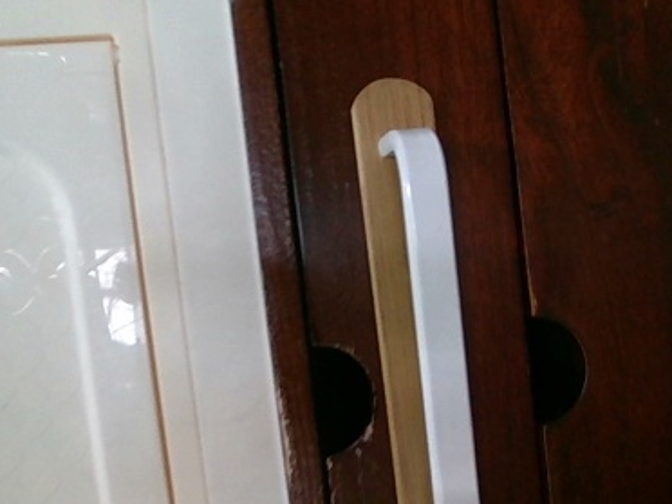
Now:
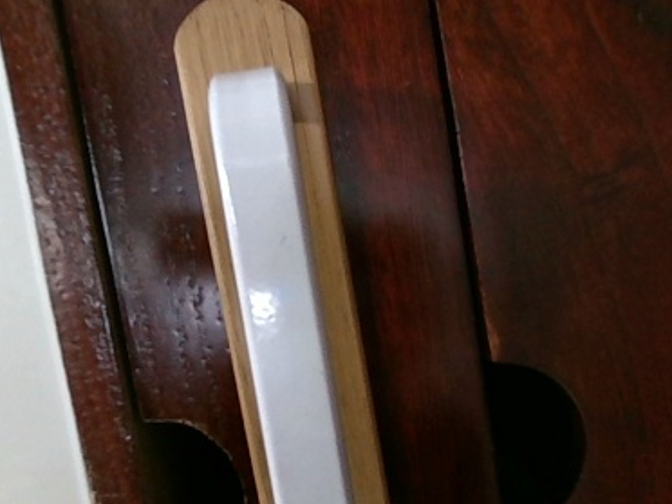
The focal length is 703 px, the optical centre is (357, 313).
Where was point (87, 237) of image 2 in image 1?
[288, 223]
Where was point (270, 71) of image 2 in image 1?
[430, 132]
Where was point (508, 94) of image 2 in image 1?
[548, 152]
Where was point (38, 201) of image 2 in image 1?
[259, 198]
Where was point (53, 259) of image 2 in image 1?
[265, 236]
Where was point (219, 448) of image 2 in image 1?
[359, 364]
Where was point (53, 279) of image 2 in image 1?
[264, 249]
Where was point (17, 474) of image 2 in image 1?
[227, 376]
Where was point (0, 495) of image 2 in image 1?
[214, 391]
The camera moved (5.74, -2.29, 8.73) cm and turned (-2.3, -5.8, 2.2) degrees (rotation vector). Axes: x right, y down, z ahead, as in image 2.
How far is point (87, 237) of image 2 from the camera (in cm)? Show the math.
In image 1: (288, 223)
Lens distortion: small
With the camera's turn undone = (288, 223) rotated by (2.3, 5.8, -2.2) degrees = (355, 196)
Shift in x = 355 − 87 = 268 px
Pixels from centre = 355 − 357 = -2 px
Depth = (focal length × move right − pixels from centre × move ahead) / shift = (703 × 5.74 − (-2) × 8.73) / 268 = (4035.22 − (-17.46)) / 268 = 4052.68 / 268 = 15.1 cm
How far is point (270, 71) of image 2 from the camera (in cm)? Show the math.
In image 1: (430, 132)
Lens distortion: small
With the camera's turn undone = (430, 132) rotated by (2.3, 5.8, -2.2) degrees = (496, 94)
Shift in x = 496 − 270 = 226 px
Pixels from centre = 496 − 357 = 139 px
Depth = (focal length × move right − pixels from centre × move ahead) / shift = (703 × 5.74 − 139 × 8.73) / 226 = (4035.22 − 1213.47) / 226 = 2821.75 / 226 = 12.5 cm
